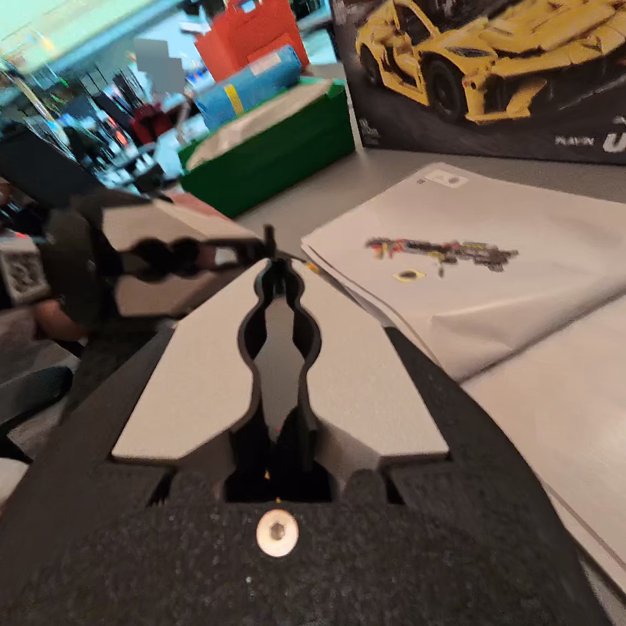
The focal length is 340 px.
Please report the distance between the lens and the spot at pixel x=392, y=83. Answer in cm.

43 cm, roughly.

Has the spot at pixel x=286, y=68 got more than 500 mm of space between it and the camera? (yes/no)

Yes.

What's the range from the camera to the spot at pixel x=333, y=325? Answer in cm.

The depth is 10 cm.

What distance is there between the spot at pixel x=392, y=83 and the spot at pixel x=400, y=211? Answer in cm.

Around 18 cm, point to point.

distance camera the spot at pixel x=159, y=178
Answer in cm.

I'd estimate 87 cm.

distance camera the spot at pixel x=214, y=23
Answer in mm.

Approximately 1119 mm.

